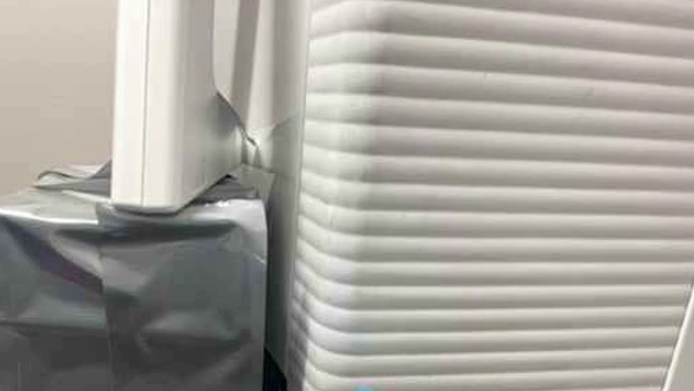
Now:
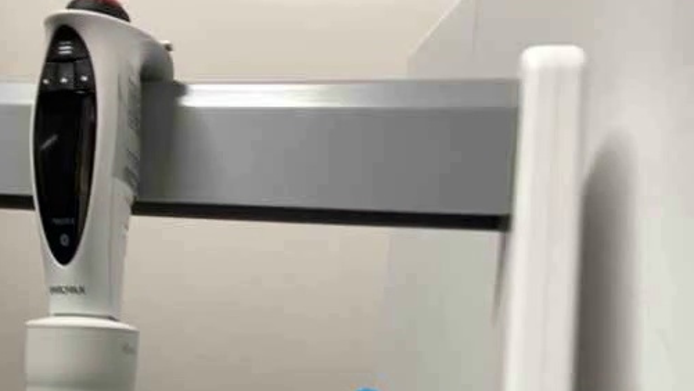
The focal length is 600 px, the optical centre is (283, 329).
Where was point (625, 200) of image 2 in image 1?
out of view
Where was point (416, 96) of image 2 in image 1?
out of view
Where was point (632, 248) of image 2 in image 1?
out of view
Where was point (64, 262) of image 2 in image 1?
out of view
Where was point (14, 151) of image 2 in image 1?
out of view
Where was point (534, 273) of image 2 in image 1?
out of view
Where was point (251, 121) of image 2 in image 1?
out of view
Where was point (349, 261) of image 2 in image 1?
out of view
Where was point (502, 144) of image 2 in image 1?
out of view
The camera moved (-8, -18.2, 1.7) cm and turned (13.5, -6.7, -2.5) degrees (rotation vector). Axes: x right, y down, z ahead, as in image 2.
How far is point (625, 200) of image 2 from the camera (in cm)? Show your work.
Same point in image 1: out of view, so can't triangulate
Depth by eye ≈ 21.5 cm
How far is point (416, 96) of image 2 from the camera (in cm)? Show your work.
Same point in image 1: out of view, so can't triangulate
Depth by eye ≈ 21.5 cm
